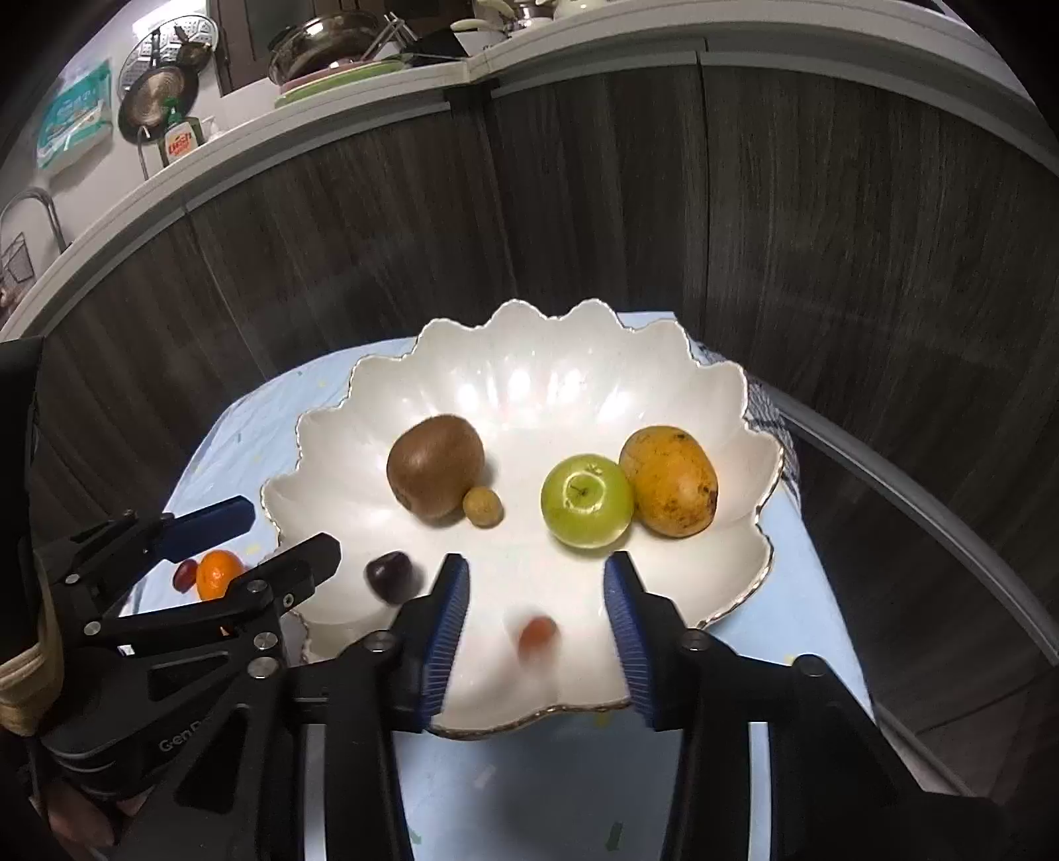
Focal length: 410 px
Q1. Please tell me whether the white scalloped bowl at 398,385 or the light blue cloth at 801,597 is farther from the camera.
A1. white scalloped bowl

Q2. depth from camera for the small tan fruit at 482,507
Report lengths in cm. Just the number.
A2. 23.0

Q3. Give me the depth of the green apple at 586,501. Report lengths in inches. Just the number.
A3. 7.6

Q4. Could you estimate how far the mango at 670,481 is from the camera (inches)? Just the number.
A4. 7.6

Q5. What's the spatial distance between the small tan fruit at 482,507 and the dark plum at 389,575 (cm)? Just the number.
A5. 6.5

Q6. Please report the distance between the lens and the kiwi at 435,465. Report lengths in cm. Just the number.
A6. 22.0

